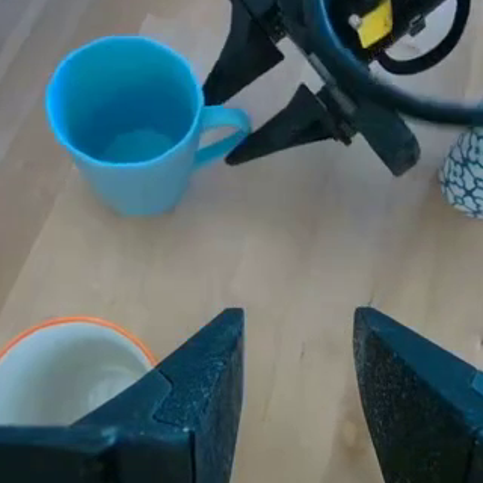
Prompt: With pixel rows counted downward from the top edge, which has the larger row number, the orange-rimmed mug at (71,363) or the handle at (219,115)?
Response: The orange-rimmed mug

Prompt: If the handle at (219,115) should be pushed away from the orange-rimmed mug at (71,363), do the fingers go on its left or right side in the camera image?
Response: Left

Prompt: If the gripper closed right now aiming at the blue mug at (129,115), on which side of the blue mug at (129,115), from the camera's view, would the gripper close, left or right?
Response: Right

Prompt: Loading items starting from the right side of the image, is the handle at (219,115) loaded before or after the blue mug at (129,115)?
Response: Before

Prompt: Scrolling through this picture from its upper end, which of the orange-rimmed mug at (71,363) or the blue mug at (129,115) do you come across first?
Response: The blue mug

